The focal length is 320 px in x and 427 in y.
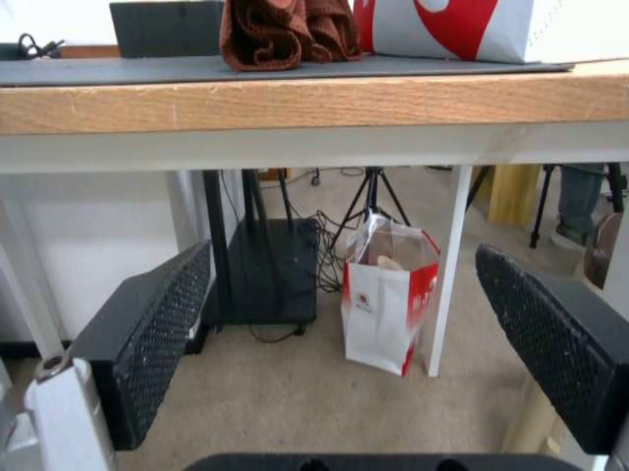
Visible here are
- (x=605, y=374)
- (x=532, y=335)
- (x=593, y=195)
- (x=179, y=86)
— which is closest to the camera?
(x=605, y=374)

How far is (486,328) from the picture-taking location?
3.965ft

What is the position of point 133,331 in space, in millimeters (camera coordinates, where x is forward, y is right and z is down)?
(72, -40, 16)

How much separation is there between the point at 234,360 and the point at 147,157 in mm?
968

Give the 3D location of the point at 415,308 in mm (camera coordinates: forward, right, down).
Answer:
(1001, 317, 170)

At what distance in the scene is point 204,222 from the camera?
48.32 inches

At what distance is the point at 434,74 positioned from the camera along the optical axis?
0.219 m

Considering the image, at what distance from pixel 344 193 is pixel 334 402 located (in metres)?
1.276

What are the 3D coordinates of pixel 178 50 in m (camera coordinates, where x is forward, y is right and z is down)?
(0.676, -0.287, -0.296)

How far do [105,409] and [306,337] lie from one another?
114.7 cm

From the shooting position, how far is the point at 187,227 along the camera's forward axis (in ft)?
3.625

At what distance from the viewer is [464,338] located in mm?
1174

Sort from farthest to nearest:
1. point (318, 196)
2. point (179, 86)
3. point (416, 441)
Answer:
1. point (318, 196)
2. point (416, 441)
3. point (179, 86)

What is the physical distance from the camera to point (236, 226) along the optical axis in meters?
1.600

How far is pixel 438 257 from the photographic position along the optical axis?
1.043 m

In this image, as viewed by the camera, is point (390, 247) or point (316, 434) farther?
point (390, 247)

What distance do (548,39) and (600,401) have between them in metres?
0.272

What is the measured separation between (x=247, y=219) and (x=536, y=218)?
153.2 cm

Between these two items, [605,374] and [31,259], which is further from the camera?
[31,259]

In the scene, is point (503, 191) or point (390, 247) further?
point (503, 191)

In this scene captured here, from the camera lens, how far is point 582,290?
0.087m

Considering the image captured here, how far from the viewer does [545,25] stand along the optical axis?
0.833 feet

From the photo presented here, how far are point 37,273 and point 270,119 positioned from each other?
47.55 inches
